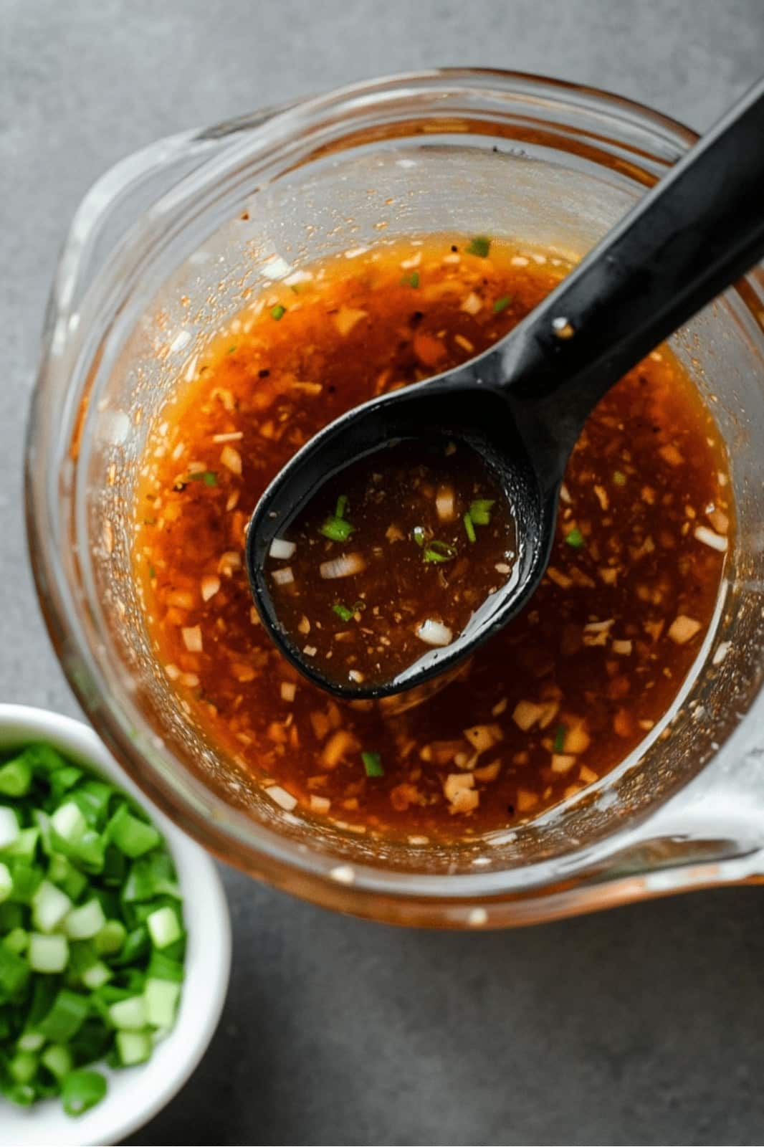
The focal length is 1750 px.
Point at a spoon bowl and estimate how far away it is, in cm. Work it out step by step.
Position in the image: (376, 435)
Edge pixels: (290, 659), (504, 397)
Apparent size = sqrt((504 - 290)**2 + (659 - 397)**2) = 338 px
True size ~ 5.1 cm
Depth = focal length * true size / apparent size = 1750 * 5.1 / 338 = 26.4 cm
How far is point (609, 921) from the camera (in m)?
0.323
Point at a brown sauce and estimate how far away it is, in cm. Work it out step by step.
Position in the image: (529, 668)
Edge pixels: (194, 378), (653, 722)
Apparent size = sqrt((653 - 194)**2 + (722 - 378)**2) = 574 px
True size ~ 9.1 cm
Depth = focal length * true size / apparent size = 1750 * 9.1 / 574 = 27.7 cm
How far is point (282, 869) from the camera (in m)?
0.248
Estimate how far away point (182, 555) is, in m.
0.278
